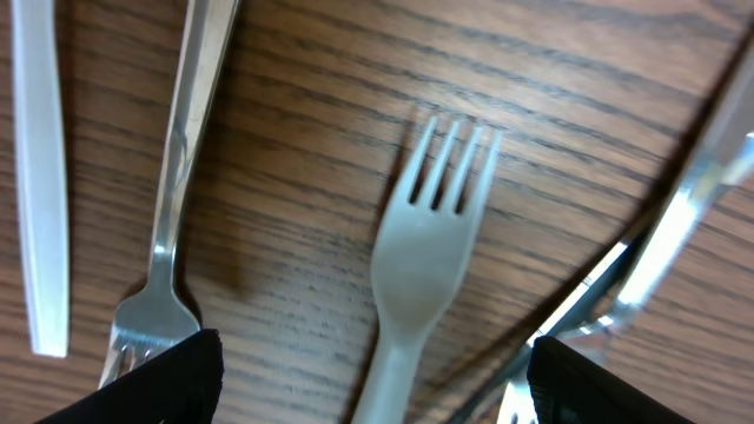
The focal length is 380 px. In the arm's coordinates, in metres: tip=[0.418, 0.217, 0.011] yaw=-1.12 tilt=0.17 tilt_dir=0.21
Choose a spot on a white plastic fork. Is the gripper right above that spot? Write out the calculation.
White plastic fork: pixel (428, 236)
Spot straight below the gripper: (373, 313)
Error right in the picture ~ 0.015 m
Error up in the picture ~ 0.024 m
Picture right, in the arm's axes = (cos(yaw), sin(yaw)) = (cos(-1.12), sin(-1.12)) = (0.436, -0.900)
Picture up, in the arm's axes = (-sin(yaw), cos(yaw)) = (0.900, 0.436)
Move = error right * picture right + error up * picture up = 0.015 * (0.436, -0.900) + 0.024 * (0.900, 0.436) = (0.028, -0.003) m
New position = tip + move = (0.418, 0.217) + (0.028, -0.003) = (0.446, 0.214) m
Length of the move = sqrt(0.028**2 + (-0.003)**2) = 0.028 m
Lined up (within 0.02 m)? 0.028 >= 0.02, so no
